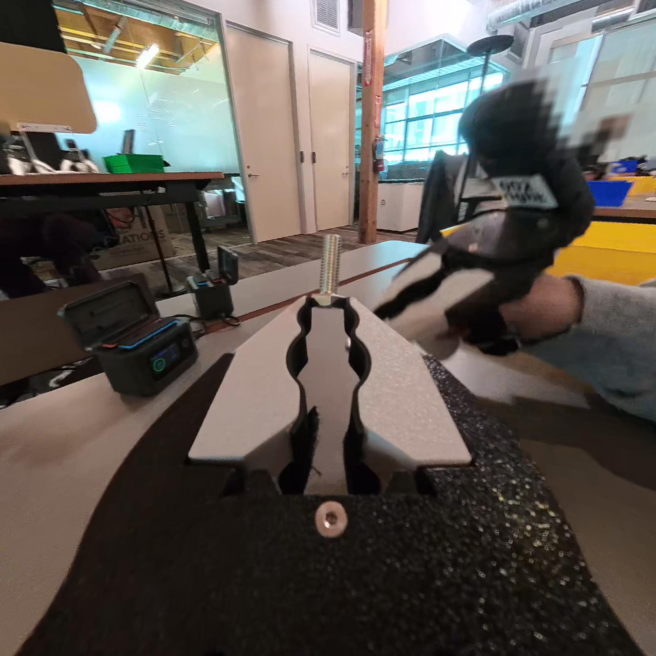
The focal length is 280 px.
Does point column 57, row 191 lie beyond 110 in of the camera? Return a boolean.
false
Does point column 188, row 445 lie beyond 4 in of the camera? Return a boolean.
false
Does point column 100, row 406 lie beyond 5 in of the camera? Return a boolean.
true
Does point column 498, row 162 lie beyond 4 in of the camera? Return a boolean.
true
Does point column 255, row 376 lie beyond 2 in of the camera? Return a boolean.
true
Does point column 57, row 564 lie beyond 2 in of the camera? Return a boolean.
true
